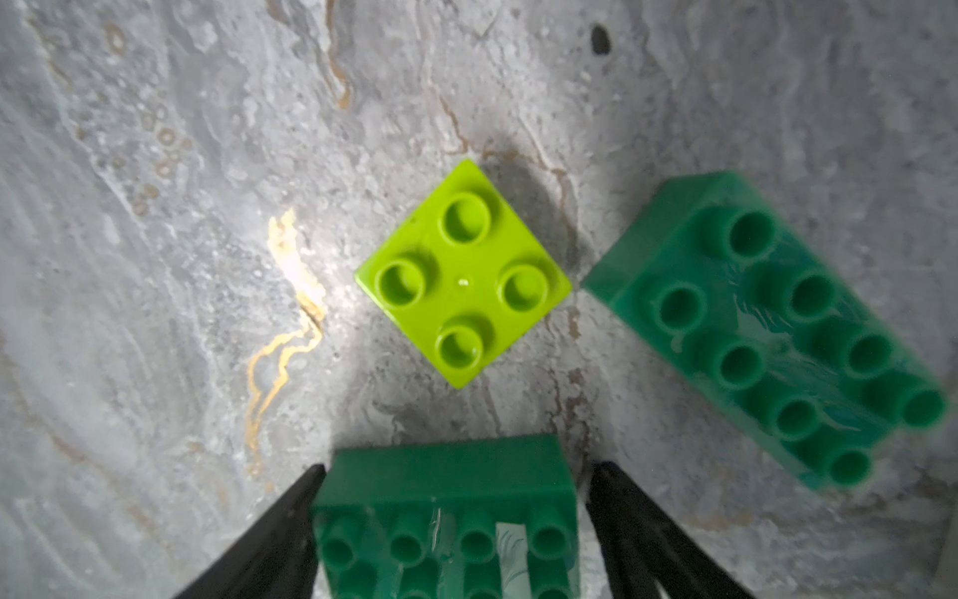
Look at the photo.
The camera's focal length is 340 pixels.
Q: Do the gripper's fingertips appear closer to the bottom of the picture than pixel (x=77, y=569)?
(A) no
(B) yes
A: (A)
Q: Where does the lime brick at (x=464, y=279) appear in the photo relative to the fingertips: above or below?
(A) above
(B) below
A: (A)
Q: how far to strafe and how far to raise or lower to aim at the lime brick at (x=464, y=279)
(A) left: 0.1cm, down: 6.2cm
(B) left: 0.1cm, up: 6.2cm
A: (B)
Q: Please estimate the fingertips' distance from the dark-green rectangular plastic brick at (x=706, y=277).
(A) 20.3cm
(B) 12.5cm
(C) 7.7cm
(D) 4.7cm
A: (C)
